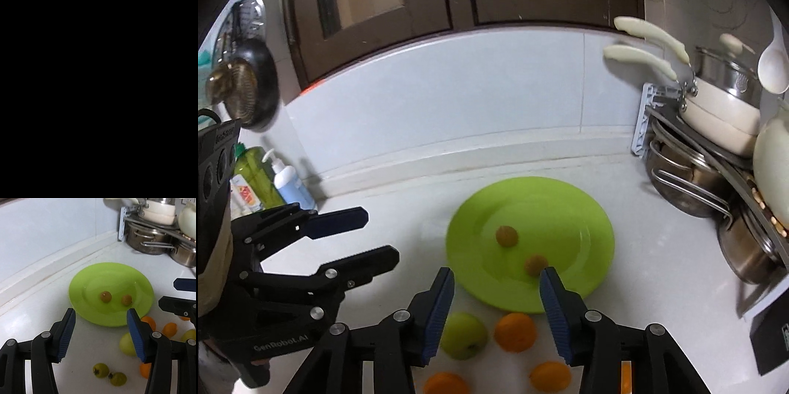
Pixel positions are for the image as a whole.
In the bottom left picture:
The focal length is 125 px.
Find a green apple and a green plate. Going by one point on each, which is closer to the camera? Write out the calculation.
Green apple: pixel (126, 343), depth: about 19.3 cm
Green plate: pixel (117, 273), depth: about 38.0 cm
Depths: 19.3 < 38.0
Closer to the camera: green apple
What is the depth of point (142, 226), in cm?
42.3
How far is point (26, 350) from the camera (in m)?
0.063
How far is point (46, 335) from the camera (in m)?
0.074
